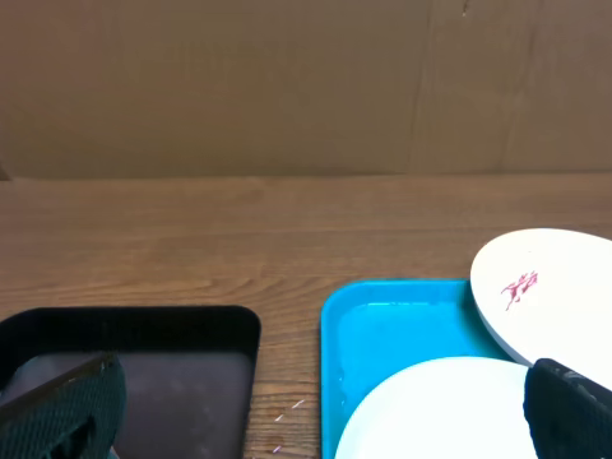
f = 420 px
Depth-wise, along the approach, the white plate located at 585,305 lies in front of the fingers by 0.215m.
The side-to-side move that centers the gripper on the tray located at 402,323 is 0.064m right.
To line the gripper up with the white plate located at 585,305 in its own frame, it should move 0.222m right and 0.138m down.
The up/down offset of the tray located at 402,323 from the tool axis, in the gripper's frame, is 0.148m down.
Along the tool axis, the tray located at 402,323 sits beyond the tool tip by 0.204m.
